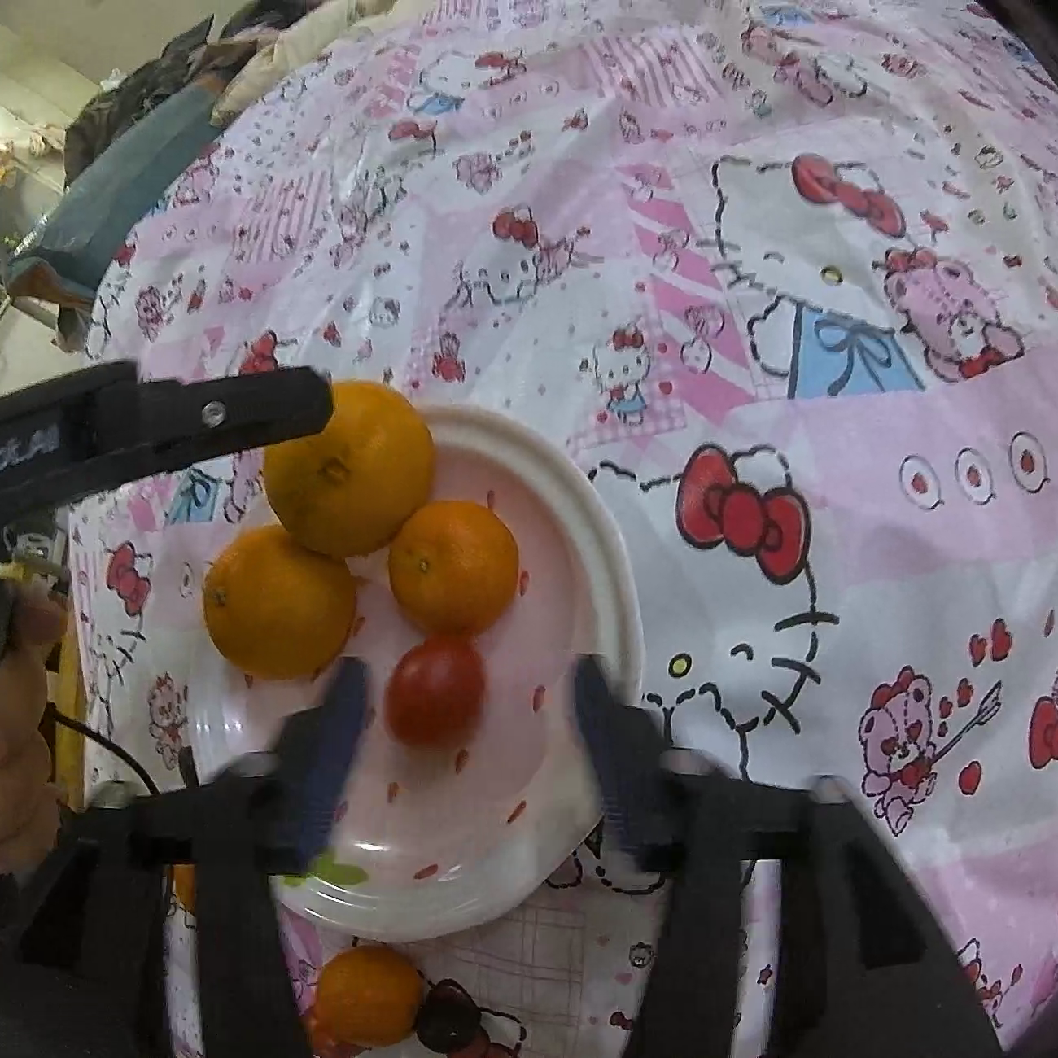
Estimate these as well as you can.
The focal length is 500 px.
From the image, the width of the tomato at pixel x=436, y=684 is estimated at 0.031 metres.
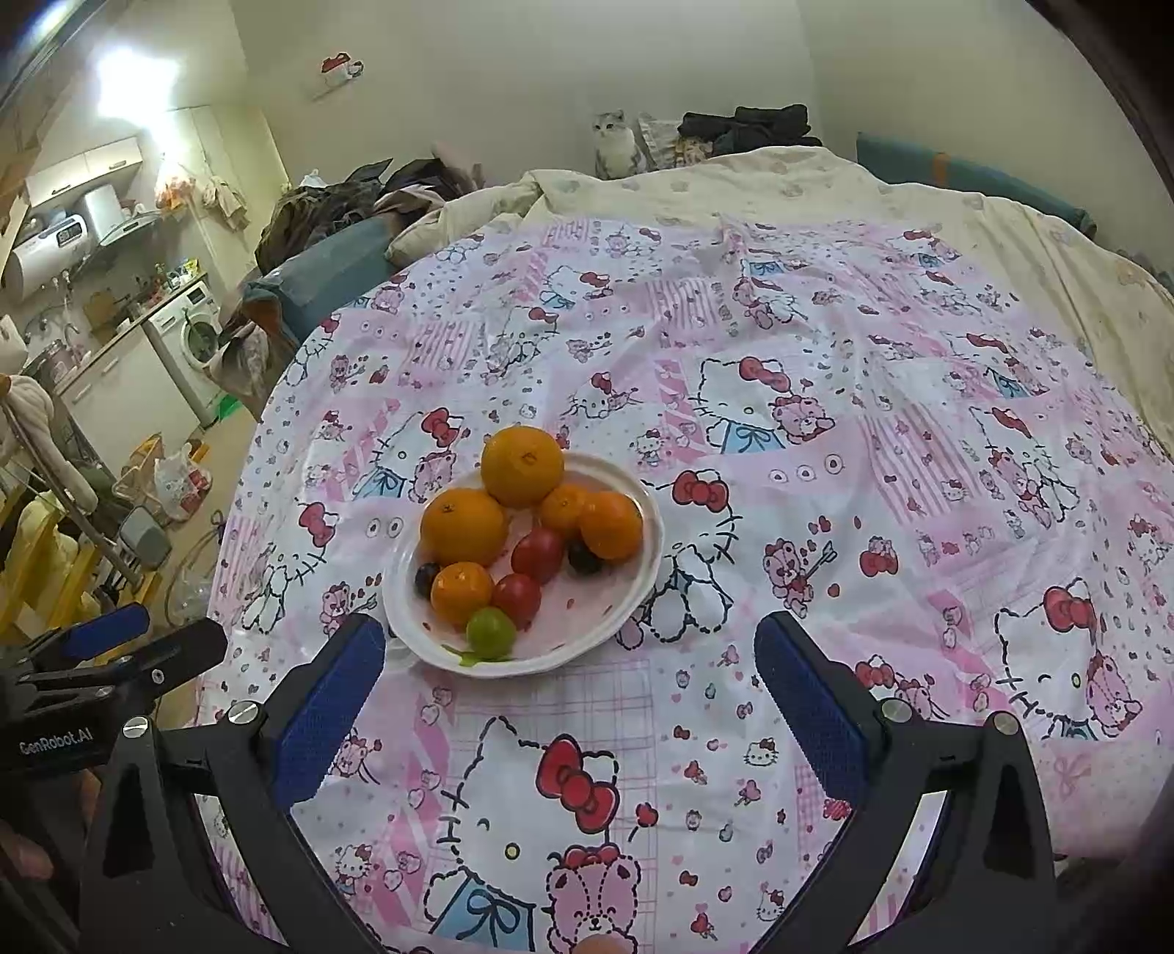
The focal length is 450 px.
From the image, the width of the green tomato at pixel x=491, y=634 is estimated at 0.030 metres.
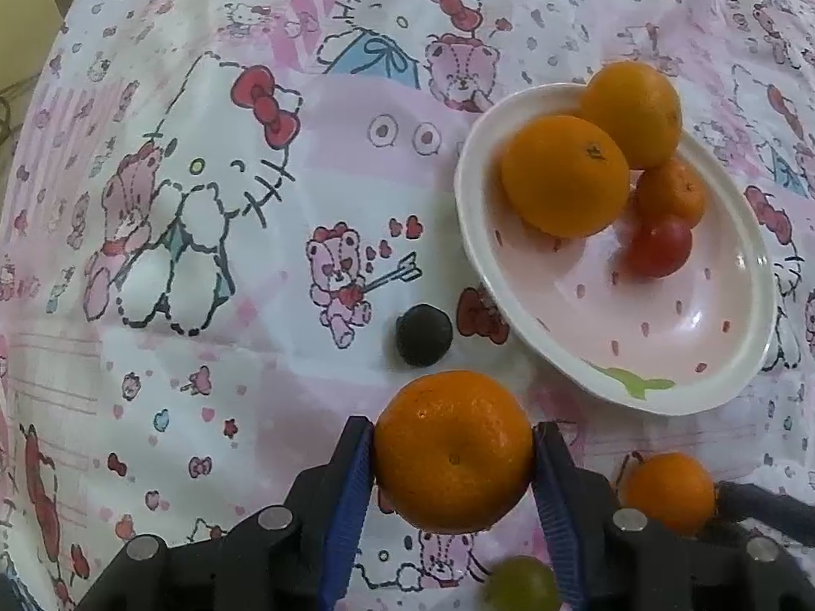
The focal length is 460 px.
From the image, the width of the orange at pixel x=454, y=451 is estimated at 0.039 metres.
